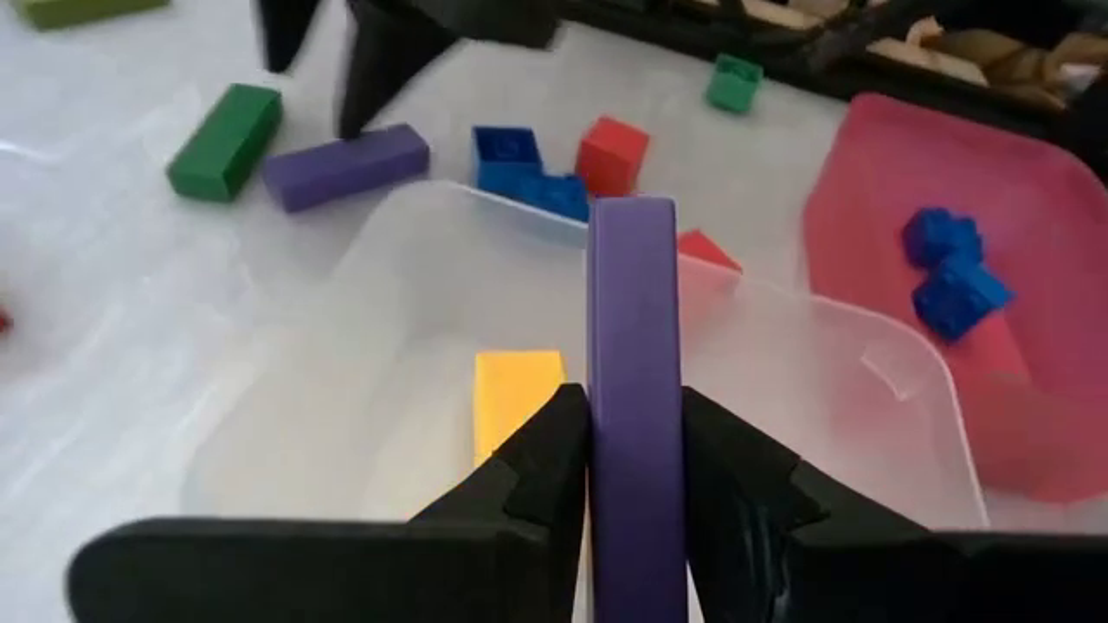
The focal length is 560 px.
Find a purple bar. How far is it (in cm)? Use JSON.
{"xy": [632, 329], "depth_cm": 8.9}
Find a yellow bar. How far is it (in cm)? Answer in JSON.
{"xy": [516, 397], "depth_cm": 17.8}
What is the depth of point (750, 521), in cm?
6.3
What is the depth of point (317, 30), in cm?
36.2
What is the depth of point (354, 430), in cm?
19.8
